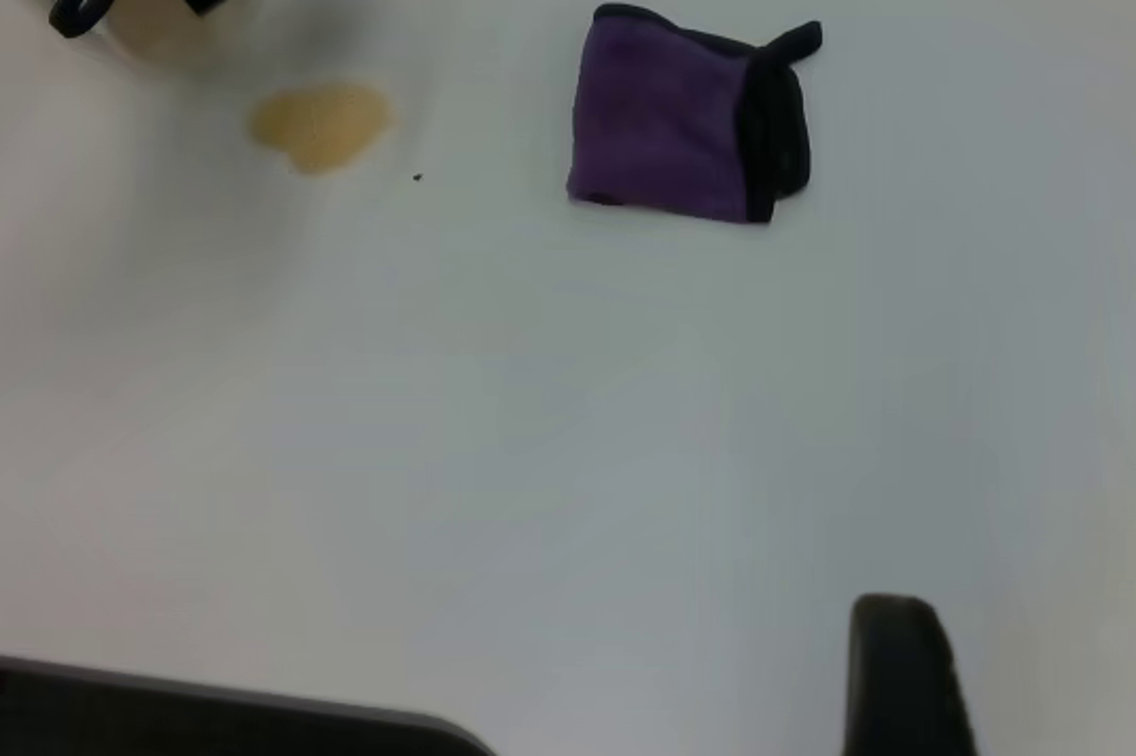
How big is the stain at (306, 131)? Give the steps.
Actual span ~ 6.3 cm
Edge pixels: (256, 139), (392, 119)
Span in pixels = sqrt((392 - 256)**2 + (139 - 119)**2) = 137 px
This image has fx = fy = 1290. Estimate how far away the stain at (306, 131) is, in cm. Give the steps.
Depth = focal length * actual span / span in pixels = 1290 * 6.3 / 137 = 59.3 cm
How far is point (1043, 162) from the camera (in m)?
0.612
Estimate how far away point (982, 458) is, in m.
0.527
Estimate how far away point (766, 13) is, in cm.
66.1
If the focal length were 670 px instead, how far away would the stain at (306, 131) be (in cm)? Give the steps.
Depth = focal length * actual span / span in pixels = 670 * 6.3 / 137 = 30.8 cm
